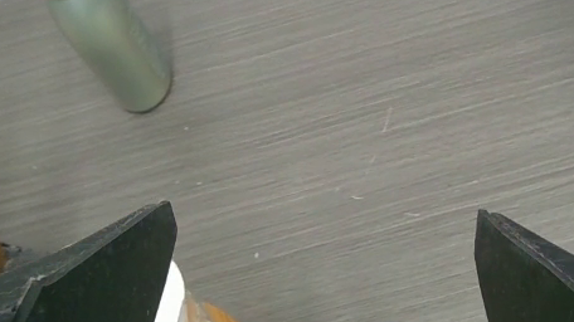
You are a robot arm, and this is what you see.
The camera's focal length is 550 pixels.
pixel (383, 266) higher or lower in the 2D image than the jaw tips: lower
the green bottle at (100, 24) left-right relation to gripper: left
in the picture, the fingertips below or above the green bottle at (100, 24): below
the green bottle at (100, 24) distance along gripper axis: 28.9 cm
